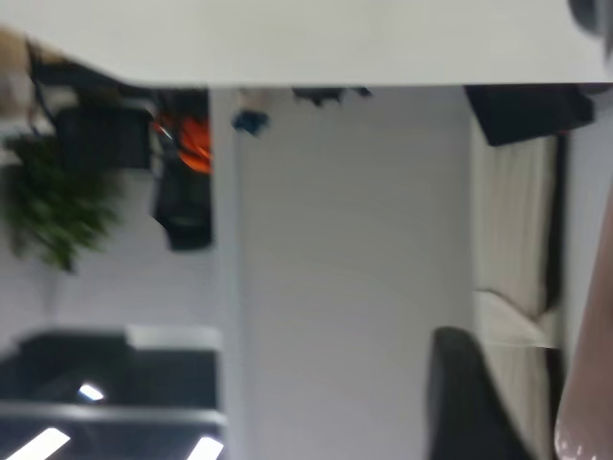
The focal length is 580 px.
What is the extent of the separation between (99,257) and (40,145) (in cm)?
94.8

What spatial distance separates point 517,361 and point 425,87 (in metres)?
0.630

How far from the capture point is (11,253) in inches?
179.62

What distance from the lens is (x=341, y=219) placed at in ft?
4.536

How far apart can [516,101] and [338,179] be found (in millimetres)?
491

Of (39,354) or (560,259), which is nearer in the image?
(560,259)

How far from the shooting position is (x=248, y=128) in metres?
1.392

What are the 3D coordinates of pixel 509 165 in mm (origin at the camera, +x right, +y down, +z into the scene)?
(376, -138, 1131)

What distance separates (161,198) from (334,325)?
2443mm

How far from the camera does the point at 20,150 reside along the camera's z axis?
4.057 m

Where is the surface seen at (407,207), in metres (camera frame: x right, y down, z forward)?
(0.220, -0.069, 1.364)

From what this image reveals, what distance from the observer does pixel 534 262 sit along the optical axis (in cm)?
109.0

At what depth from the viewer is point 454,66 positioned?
526 mm

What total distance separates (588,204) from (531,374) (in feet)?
1.096

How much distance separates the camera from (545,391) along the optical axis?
108.9cm

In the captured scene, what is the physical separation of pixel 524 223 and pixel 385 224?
35.0 cm

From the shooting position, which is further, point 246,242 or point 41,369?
point 41,369

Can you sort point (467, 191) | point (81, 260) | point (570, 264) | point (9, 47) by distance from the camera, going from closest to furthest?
point (570, 264) < point (467, 191) < point (9, 47) < point (81, 260)

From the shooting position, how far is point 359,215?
54.22 inches

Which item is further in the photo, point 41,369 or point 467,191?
point 41,369

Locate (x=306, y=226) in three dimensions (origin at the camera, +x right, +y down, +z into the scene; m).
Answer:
(-0.017, -0.025, 1.394)

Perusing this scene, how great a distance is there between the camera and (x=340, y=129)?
137.1cm

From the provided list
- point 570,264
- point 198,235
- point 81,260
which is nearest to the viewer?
point 570,264
